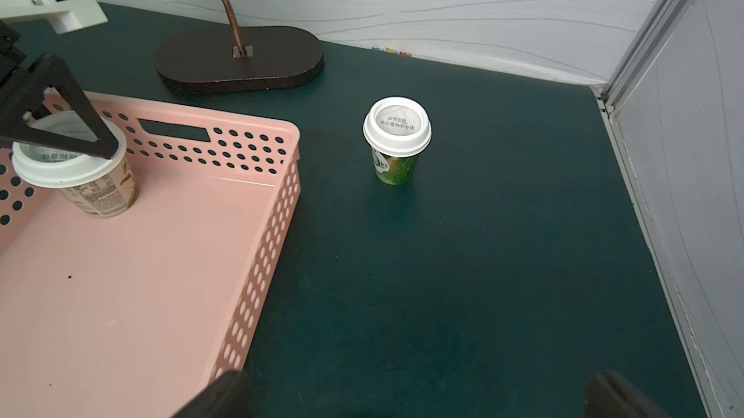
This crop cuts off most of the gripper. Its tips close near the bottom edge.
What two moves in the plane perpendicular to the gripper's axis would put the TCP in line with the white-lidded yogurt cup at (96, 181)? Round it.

left by 0.28 metres, down by 0.04 metres

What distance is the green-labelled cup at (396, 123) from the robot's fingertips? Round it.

0.31 metres

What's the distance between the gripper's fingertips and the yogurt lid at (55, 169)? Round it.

0.35 metres

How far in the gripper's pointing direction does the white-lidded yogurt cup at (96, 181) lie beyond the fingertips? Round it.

0.21 metres

